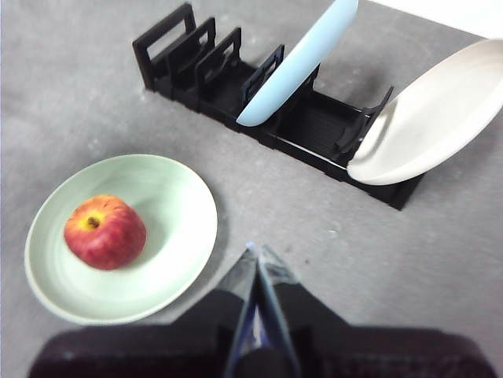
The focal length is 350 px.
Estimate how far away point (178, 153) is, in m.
0.470
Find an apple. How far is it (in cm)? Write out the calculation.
Location: (105, 232)
Endpoints: (76, 209), (135, 257)
Size in pixels = sqrt((135 - 76)^2 + (257 - 209)^2) = 76 px
Real size ≈ 7.3 cm
Depth = focal length * real size / size in pixels = 350 * 7.3 / 76 = 33.6 cm
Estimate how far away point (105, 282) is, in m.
0.368
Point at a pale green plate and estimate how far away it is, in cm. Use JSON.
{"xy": [174, 202], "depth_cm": 42.7}
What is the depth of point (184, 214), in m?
0.418
